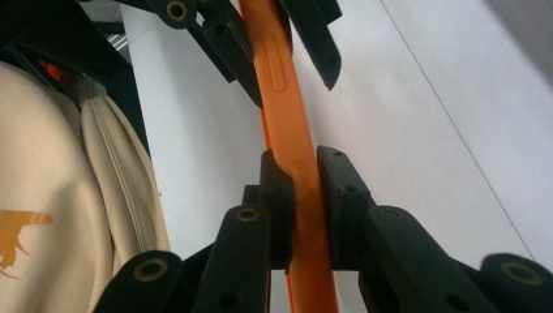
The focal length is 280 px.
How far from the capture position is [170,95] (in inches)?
9.10

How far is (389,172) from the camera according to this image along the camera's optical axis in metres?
0.161

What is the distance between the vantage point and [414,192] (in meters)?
0.155

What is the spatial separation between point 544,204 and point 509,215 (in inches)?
0.59

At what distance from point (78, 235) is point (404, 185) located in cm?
27.8

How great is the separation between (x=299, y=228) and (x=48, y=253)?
10.65 inches

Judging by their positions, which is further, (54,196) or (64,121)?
(64,121)

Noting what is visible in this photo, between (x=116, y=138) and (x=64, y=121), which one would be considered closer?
(x=64, y=121)

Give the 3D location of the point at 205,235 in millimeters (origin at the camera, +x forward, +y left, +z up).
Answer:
(199, 50, -56)

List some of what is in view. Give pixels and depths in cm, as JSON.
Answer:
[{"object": "cream sleeve", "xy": [52, 196], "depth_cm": 25.9}, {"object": "case", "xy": [292, 131], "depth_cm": 7.8}]

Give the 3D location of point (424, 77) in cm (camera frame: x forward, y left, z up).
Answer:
(16.2, -8.5, 4.5)

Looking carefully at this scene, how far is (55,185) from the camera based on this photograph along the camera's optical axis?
263 millimetres

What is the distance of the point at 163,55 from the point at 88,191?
0.150 metres

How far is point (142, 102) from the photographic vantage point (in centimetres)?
24.1

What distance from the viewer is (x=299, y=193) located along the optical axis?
7.8 centimetres

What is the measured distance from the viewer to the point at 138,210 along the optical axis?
29.7 centimetres

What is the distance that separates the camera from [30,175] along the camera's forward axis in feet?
0.851

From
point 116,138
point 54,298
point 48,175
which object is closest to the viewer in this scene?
point 54,298
